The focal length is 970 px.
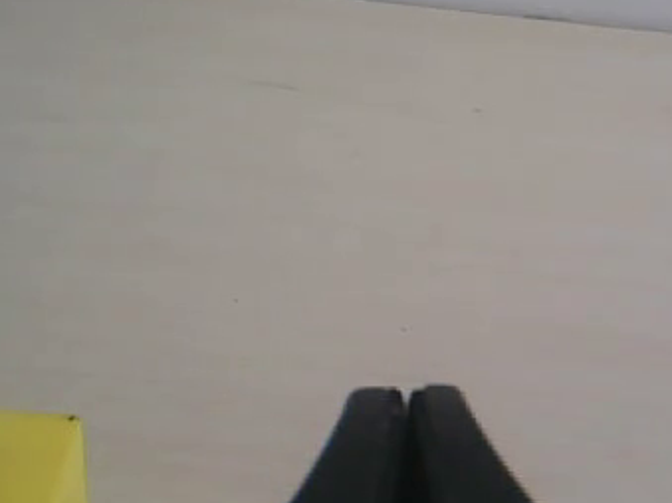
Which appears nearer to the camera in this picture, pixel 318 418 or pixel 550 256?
pixel 318 418

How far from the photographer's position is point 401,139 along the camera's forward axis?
50.6 cm

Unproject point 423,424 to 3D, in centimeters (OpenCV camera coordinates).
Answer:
(0.9, 1.8, 10.5)

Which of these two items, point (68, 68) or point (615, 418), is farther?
point (68, 68)

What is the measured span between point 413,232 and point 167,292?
0.377 feet

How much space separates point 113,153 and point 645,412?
26.8cm

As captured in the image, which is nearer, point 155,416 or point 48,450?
point 48,450

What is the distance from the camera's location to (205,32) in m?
0.580

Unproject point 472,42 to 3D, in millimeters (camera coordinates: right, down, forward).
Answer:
(86, -132, 607)

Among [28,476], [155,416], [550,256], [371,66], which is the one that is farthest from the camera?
[371,66]

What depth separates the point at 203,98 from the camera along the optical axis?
1.708 feet

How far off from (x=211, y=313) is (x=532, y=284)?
5.45 inches

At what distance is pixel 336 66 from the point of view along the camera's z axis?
563mm

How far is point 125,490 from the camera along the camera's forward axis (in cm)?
32.4

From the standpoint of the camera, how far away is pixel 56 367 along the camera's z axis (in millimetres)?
362

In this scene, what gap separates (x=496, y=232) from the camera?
450mm

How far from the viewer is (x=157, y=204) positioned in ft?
1.453

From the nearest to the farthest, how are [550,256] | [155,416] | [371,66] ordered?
[155,416] → [550,256] → [371,66]

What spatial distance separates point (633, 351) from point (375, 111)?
0.663 ft

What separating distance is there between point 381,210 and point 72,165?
145mm

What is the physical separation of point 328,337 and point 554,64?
0.955ft

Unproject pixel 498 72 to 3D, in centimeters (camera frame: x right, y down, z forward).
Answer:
(9.8, -10.8, 57.6)

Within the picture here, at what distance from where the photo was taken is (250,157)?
0.479m
